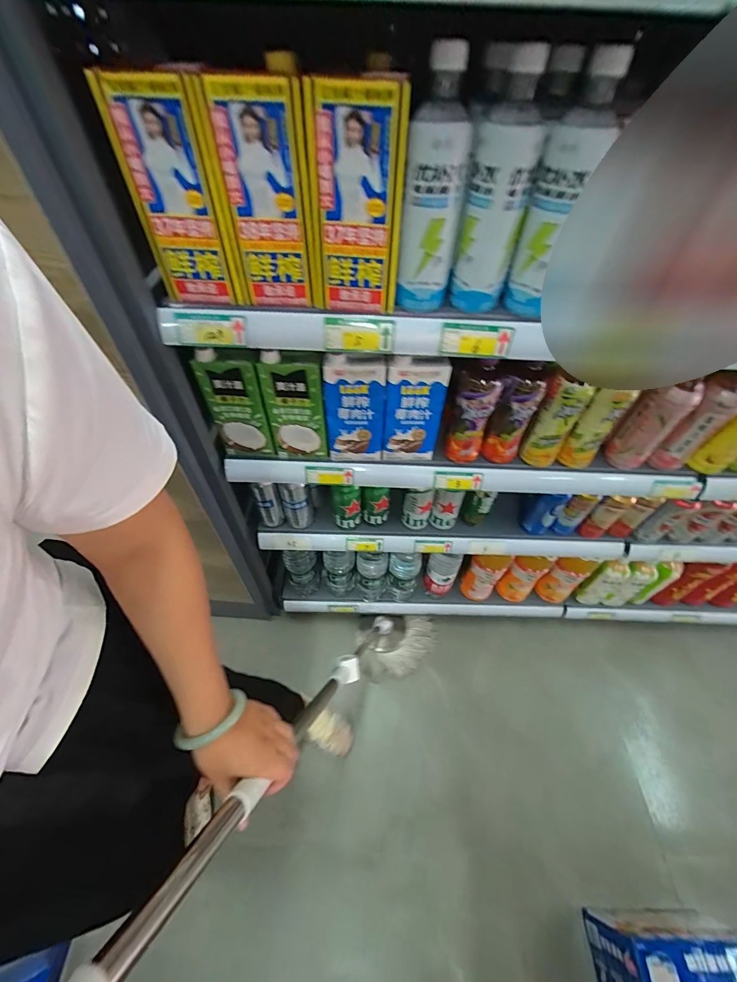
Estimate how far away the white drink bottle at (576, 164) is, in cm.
38.1
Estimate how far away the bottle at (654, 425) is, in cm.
62.2
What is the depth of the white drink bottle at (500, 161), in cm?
39.4
